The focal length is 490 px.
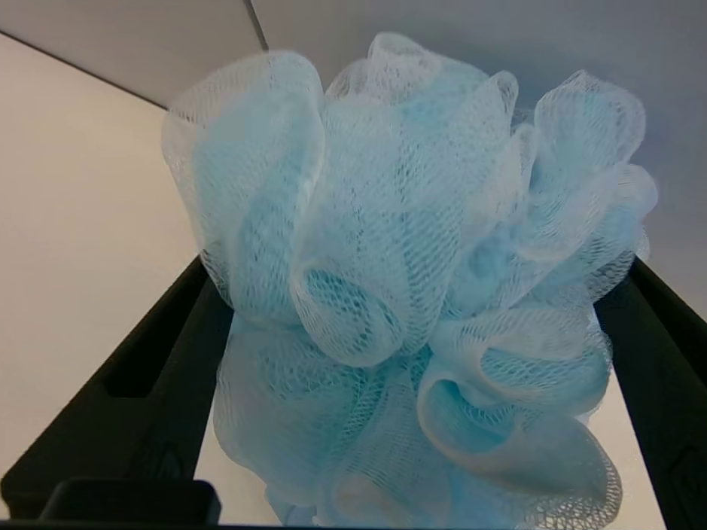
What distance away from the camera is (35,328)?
0.281 m

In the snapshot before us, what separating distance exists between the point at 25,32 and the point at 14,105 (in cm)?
4.9

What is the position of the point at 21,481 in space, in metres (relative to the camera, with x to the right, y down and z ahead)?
(-0.045, 0.029, 0.067)

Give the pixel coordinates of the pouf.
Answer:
[402,260]

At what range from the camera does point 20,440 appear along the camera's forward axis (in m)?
0.258

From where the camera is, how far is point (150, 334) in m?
0.094

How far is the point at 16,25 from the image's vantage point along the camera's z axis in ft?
1.098

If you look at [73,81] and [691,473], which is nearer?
[691,473]

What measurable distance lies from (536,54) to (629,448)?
0.197 m

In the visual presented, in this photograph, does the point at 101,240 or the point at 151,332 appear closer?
the point at 151,332

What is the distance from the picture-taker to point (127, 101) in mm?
336

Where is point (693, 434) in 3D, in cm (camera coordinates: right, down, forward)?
(5.8, 2.9, 8.1)

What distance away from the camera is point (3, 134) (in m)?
0.333

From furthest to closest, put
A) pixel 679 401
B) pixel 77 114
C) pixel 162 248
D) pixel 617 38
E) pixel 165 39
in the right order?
1. pixel 77 114
2. pixel 162 248
3. pixel 165 39
4. pixel 617 38
5. pixel 679 401

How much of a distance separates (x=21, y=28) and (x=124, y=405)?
365mm

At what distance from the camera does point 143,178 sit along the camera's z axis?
313 mm

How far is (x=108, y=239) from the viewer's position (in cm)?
29.9

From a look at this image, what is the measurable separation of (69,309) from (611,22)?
29.3 centimetres
